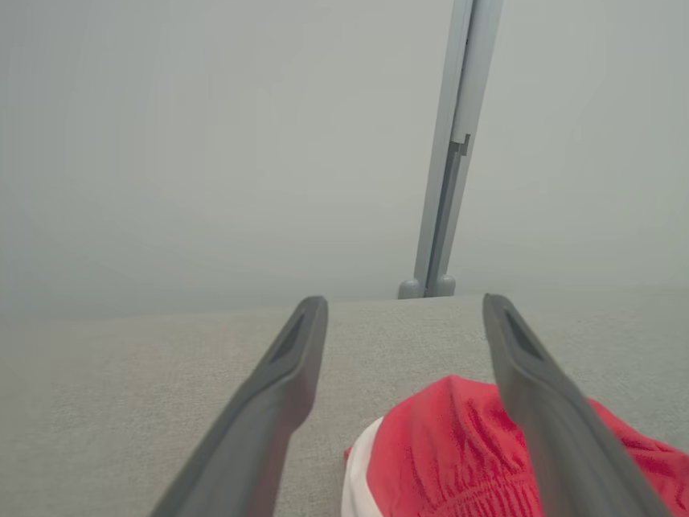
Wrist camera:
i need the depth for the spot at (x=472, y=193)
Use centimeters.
67.2 cm.
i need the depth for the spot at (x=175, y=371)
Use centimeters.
30.4 cm.
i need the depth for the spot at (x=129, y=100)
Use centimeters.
52.4 cm.
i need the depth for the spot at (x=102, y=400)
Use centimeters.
27.5 cm.
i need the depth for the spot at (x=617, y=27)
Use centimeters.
57.1 cm.
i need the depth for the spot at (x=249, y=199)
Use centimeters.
60.4 cm.
